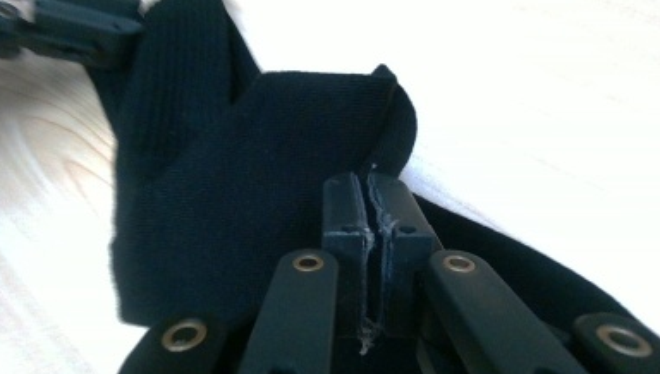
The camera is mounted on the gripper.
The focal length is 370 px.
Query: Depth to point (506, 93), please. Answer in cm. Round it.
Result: 16
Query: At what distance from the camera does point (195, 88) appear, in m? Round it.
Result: 0.16
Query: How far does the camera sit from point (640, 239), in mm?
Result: 132
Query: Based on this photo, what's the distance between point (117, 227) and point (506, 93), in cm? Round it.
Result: 17
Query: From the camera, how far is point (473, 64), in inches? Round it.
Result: 6
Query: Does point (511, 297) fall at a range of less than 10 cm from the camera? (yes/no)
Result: yes
